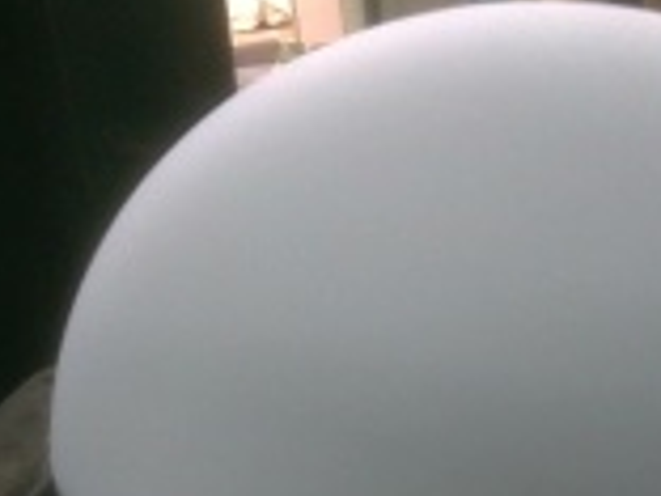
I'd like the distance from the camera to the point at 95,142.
52.1 in

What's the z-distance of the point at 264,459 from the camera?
2.5 in

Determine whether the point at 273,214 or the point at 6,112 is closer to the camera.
the point at 273,214

